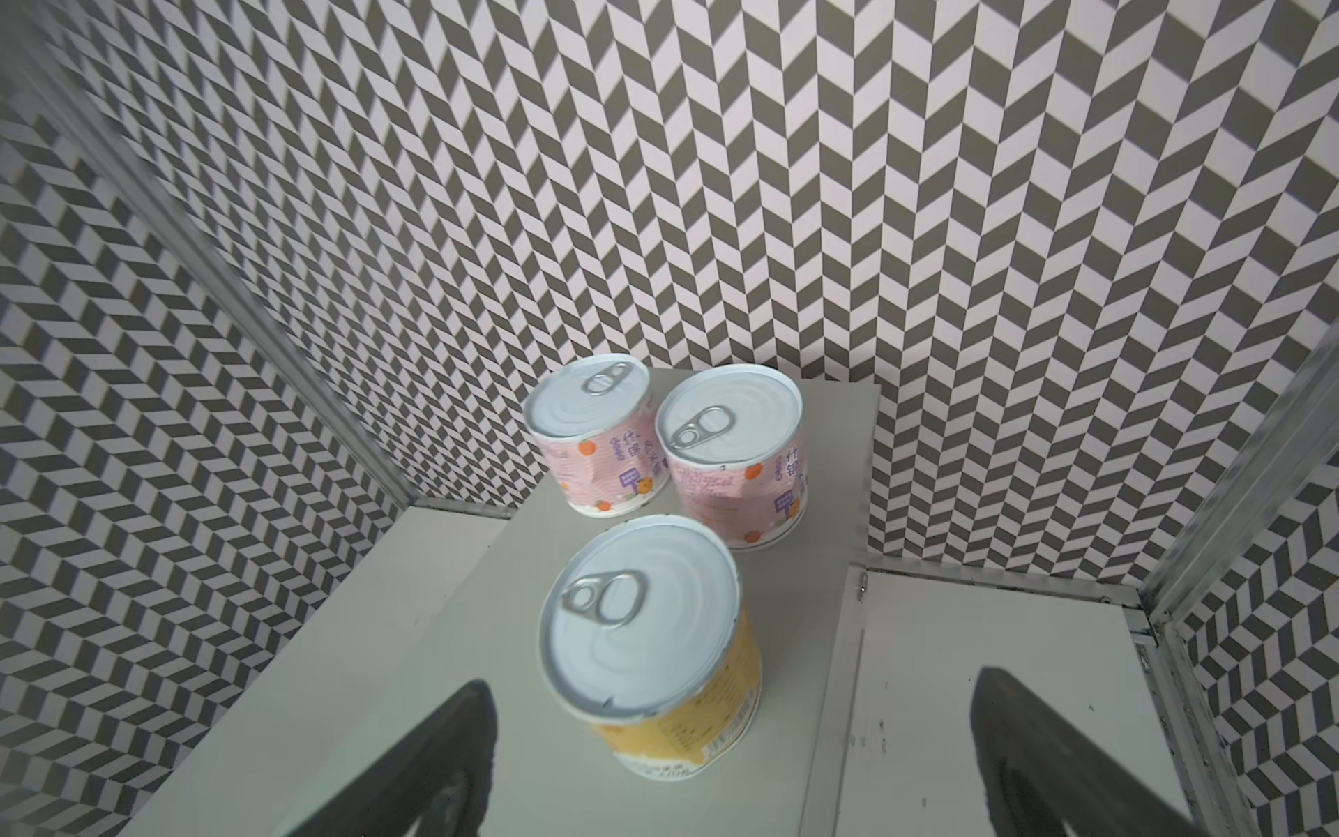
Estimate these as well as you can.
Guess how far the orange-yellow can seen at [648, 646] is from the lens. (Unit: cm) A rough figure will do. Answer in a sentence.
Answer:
The camera sees the orange-yellow can seen at [648, 646] at a depth of 16 cm.
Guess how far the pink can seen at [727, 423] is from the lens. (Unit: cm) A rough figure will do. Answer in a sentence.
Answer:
The camera sees the pink can seen at [727, 423] at a depth of 23 cm.
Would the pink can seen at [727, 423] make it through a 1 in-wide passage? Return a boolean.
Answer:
False
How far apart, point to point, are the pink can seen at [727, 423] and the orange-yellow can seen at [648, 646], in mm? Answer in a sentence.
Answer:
The pink can seen at [727, 423] and the orange-yellow can seen at [648, 646] are 108 mm apart.
